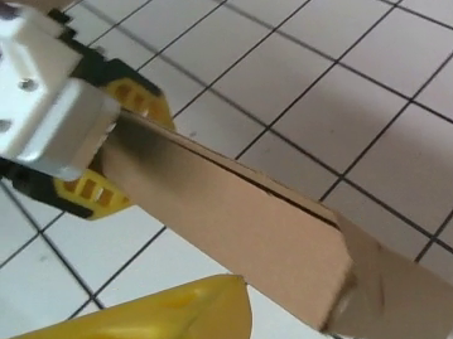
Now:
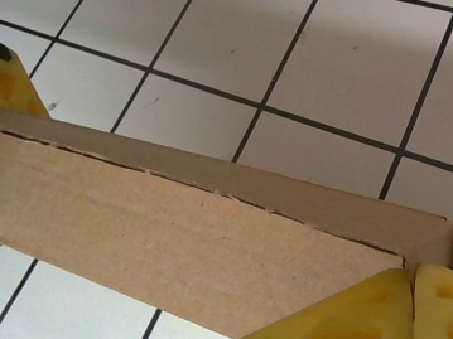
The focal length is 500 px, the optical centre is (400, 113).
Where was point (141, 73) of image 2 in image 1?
[261, 129]
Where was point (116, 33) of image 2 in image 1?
[251, 94]
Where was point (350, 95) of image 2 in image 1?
[407, 187]
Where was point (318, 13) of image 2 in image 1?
[400, 121]
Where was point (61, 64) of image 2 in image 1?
[205, 106]
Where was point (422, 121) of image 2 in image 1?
out of view
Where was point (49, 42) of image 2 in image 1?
[202, 87]
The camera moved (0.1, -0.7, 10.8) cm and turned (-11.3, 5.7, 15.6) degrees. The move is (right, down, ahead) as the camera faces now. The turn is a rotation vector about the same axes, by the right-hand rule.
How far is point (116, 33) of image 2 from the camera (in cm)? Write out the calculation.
Match in image 1: (251, 94)
Lens distortion: small
With the camera's turn undone = (251, 94) rotated by (11.3, -5.7, -15.6) degrees = (179, 43)
Shift in x = 179 − 116 = 63 px
Pixels from centre = 179 − 400 = -221 px
Depth = (focal length × move right − pixels from centre × move ahead) / shift = (500 × 0.1 − (-221) × 10.8) / 63 = (50 − (-2386.8)) / 63 = 2436.8 / 63 = 38.7 cm
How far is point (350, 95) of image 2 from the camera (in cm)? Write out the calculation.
Match in image 1: (407, 187)
Lens distortion: small
With the camera's turn undone = (407, 187) rotated by (11.3, -5.7, -15.6) degrees = (364, 91)
Shift in x = 364 − 350 = 14 px
Pixels from centre = 364 − 400 = -36 px
Depth = (focal length × move right − pixels from centre × move ahead) / shift = (500 × 0.1 − (-36) × 10.8) / 14 = (50 − (-388.8)) / 14 = 438.8 / 14 = 31.3 cm
